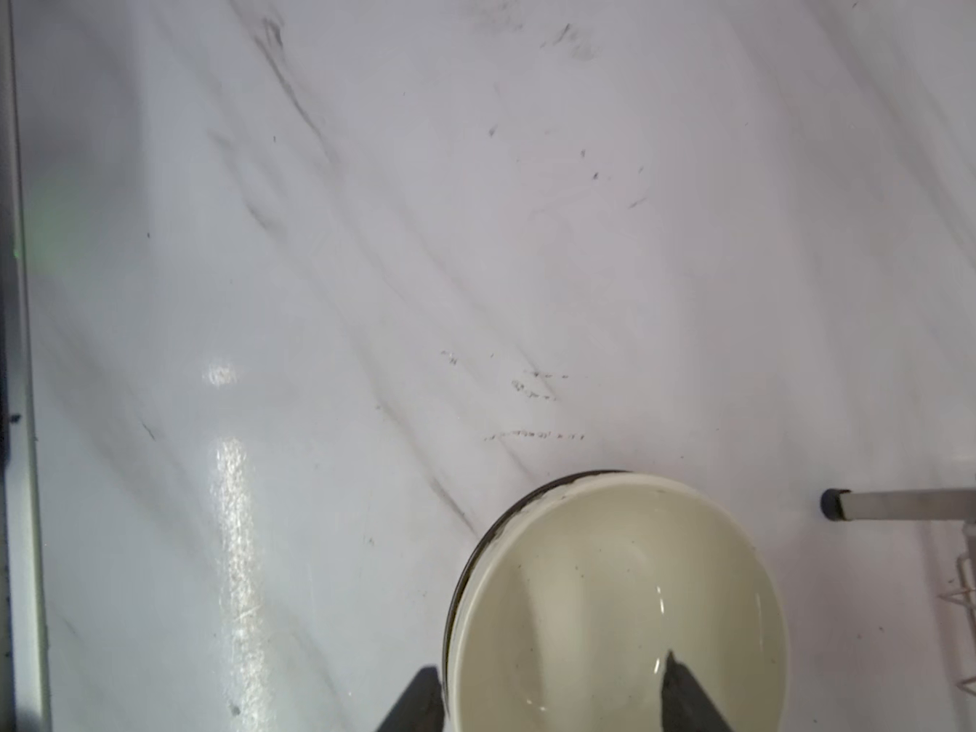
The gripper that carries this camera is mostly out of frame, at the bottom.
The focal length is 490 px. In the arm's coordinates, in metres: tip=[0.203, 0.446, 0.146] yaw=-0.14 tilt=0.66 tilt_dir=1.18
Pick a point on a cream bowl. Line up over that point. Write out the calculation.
Cream bowl: pixel (617, 642)
Spot straight below the gripper: (487, 581)
Error right in the image ≈ 0.057 m
Error up in the image ≈ -0.024 m
Image right, in the arm's axes = (cos(yaw), sin(yaw)) = (cos(-0.14), sin(-0.14)) = (0.990, -0.140)
Image up, in the arm's axes = (-sin(yaw), cos(yaw)) = (0.140, 0.990)
Move = error right × image right + error up × image up = 0.057 × (0.990, -0.140) + (-0.024) × (0.140, 0.990) = (0.053, -0.032) m
New position = tip + move = (0.203, 0.446) + (0.053, -0.032) = (0.256, 0.414) m
Distance to move = √(0.053² + (-0.032)²) = 0.062 m
Lined up before the move (within 0.02 m)? 0.062 ≥ 0.02, so no
